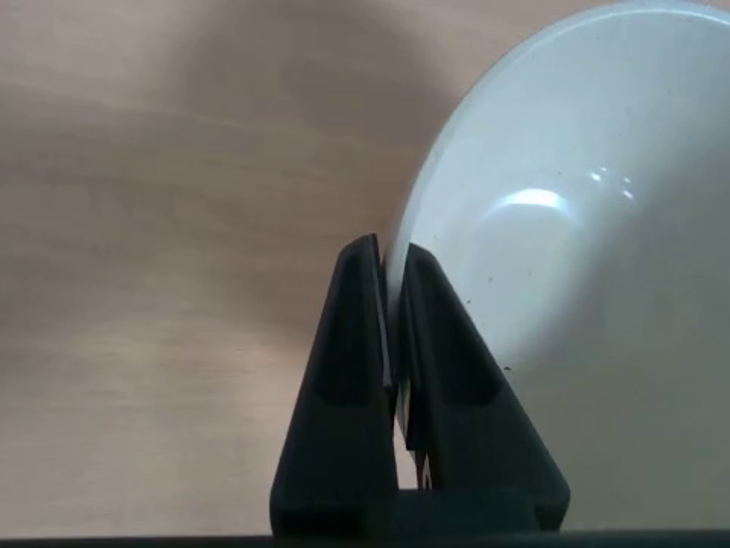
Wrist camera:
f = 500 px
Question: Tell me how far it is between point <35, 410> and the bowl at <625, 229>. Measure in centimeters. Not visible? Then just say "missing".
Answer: 20.3

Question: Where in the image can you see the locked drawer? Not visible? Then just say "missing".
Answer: missing

